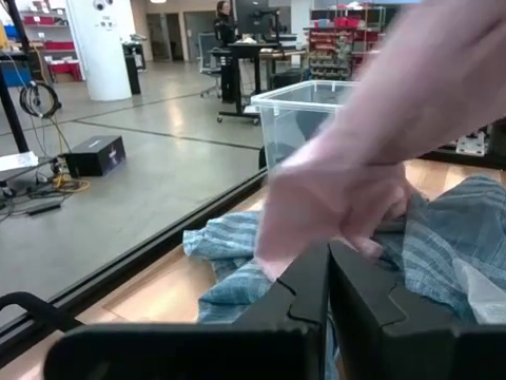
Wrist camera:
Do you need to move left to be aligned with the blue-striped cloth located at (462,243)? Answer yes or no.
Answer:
no
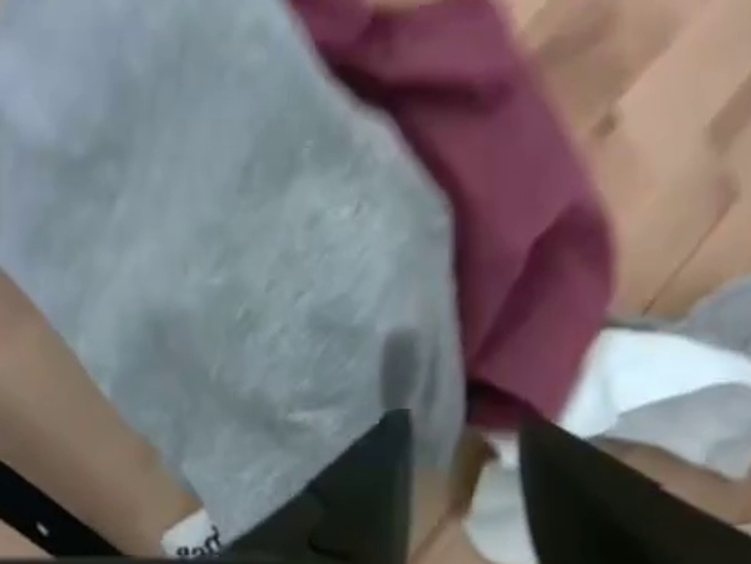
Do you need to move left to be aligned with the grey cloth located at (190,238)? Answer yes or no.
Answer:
yes
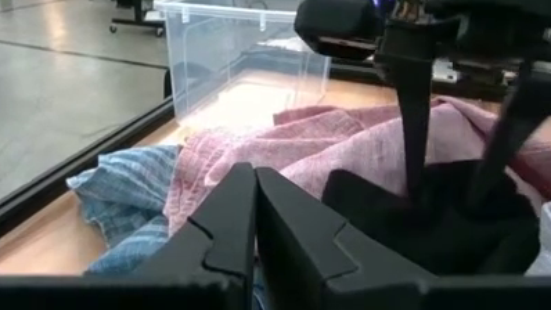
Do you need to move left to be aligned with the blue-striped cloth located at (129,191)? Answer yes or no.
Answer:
yes
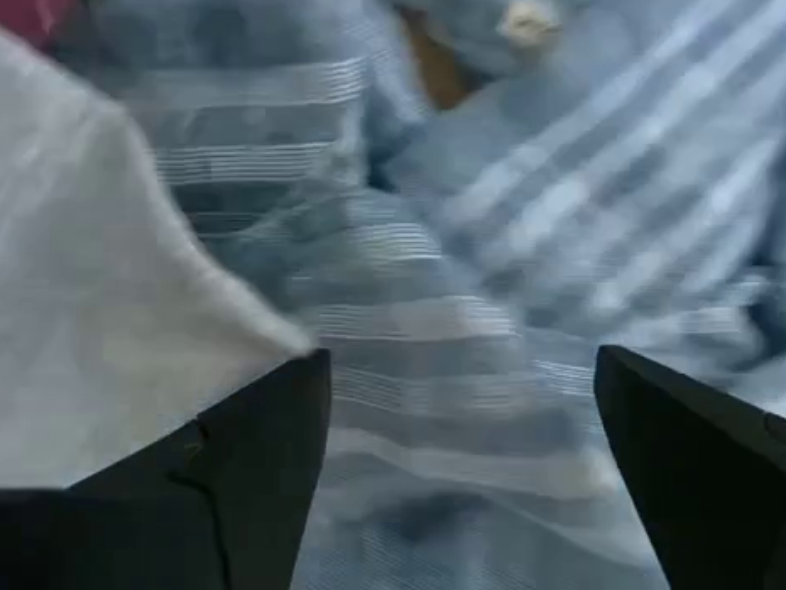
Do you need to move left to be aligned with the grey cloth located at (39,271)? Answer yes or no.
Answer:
yes
